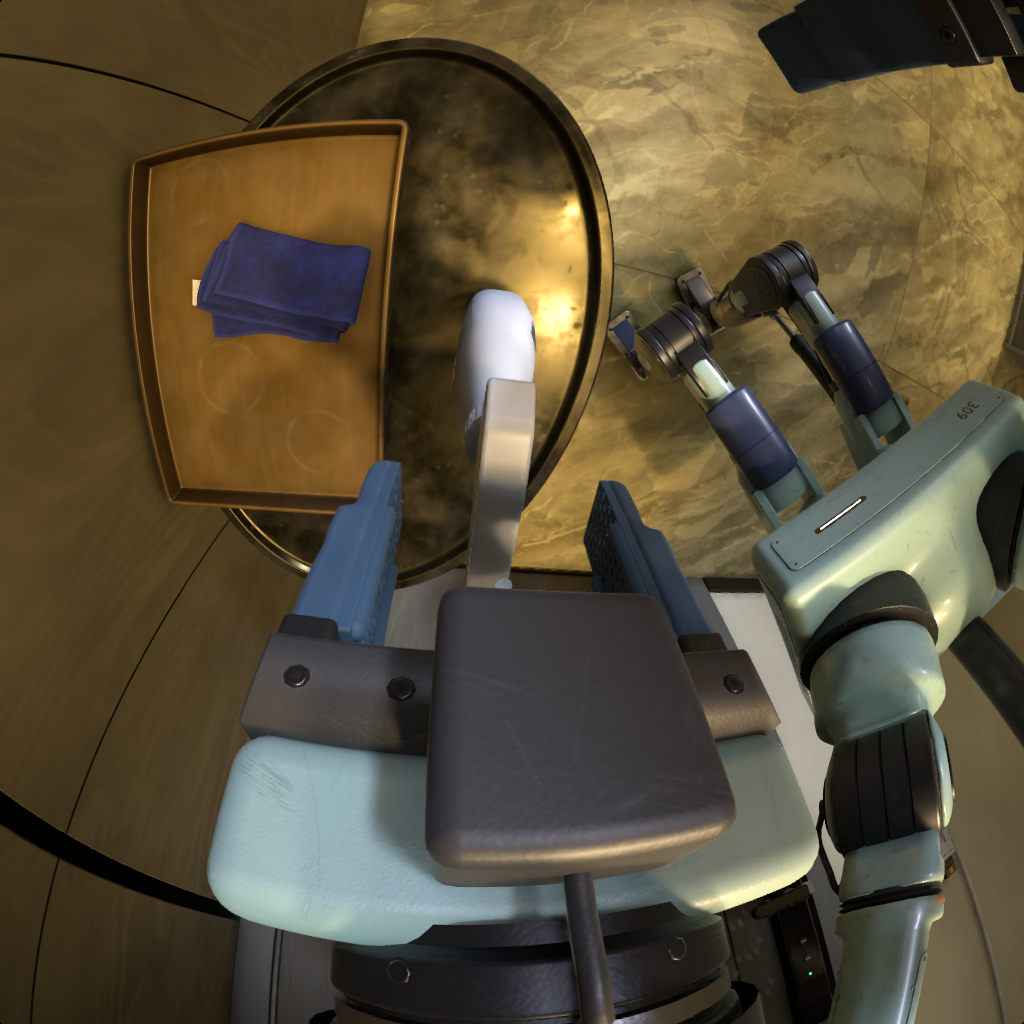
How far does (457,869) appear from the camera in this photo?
2.9cm

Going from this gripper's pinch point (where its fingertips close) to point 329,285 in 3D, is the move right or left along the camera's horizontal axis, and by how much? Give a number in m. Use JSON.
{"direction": "left", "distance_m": 0.137}

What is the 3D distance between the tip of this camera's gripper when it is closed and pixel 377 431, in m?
0.27

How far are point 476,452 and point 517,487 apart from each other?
5.0 centimetres

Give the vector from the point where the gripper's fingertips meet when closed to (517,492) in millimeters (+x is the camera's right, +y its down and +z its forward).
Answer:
(7, -4, 8)

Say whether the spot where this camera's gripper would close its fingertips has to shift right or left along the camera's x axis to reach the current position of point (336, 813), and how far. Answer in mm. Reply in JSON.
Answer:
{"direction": "left", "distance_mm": 18}

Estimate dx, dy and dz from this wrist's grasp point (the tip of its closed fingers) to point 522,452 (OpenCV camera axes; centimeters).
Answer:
(0.9, -1.9, 0.2)

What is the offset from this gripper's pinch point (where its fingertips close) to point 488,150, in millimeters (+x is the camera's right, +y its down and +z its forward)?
(-13, -281, 102)

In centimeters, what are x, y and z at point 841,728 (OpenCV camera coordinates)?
(27.6, 18.2, 26.0)

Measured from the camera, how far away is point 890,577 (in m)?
0.29

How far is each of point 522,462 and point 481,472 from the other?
0.02 metres

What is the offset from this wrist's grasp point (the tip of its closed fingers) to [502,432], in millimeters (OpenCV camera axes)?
(2, -26, -1)

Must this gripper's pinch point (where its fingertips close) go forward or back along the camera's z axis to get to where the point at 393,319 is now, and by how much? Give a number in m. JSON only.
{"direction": "forward", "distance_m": 0.178}

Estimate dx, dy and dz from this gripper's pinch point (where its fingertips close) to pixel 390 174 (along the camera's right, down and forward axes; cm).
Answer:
(-9.0, -26.1, 10.2)

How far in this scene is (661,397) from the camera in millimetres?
984

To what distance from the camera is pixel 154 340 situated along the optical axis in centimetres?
29.6

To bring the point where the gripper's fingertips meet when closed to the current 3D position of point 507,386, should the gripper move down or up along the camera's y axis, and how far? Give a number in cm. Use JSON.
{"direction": "up", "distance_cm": 4.5}

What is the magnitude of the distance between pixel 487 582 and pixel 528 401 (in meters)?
0.08

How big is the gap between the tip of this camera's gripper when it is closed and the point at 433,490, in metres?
0.29

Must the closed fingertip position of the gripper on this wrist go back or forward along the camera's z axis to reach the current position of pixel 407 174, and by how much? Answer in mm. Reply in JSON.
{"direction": "forward", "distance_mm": 108}
